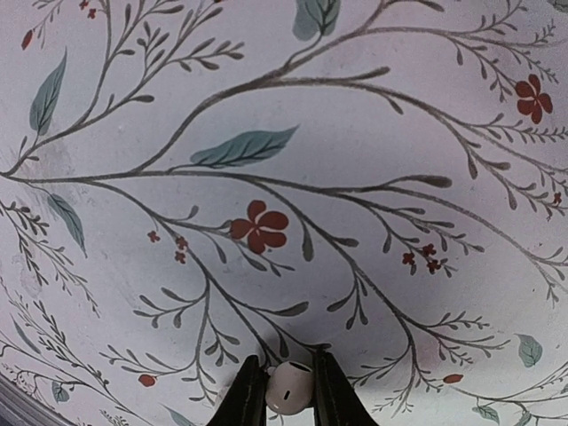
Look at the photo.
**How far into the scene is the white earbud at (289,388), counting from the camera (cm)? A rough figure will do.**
That's 8cm.

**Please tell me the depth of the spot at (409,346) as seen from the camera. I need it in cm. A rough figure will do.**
Somewhere near 9cm.

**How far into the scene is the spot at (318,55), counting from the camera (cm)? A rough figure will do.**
Maybe 7cm.

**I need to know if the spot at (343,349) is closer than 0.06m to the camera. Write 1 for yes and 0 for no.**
0

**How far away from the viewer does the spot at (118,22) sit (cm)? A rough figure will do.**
That's 7cm.

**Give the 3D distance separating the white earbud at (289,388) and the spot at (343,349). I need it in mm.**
It comes to 23mm.

